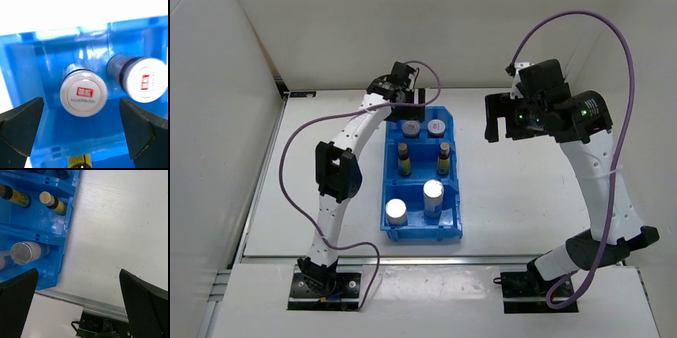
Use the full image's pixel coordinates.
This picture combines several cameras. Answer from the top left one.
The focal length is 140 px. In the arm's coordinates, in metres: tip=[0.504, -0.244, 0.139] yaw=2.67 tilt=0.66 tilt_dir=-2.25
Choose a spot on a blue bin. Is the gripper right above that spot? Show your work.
Blue bin: at (18, 70)
Spot straight below the gripper: (78, 94)
Error right in the picture ≈ -0.071 m
Error up in the picture ≈ 0.030 m
Picture right, in the arm's axes = (cos(yaw), sin(yaw)) = (cos(2.67), sin(2.67)) = (-0.891, 0.454)
Picture up, in the arm's axes = (-sin(yaw), cos(yaw)) = (-0.454, -0.891)
Move = error right * picture right + error up * picture up = -0.071 * (-0.891, 0.454) + 0.030 * (-0.454, -0.891) = (0.050, -0.059) m
Target = tip + move = (0.504, -0.244) + (0.050, -0.059) = (0.554, -0.303) m
Length of the move = sqrt(0.050^2 + (-0.059)^2) = 0.077 m
Lined up (within 0.02 m)? 0.077 >= 0.02, so no
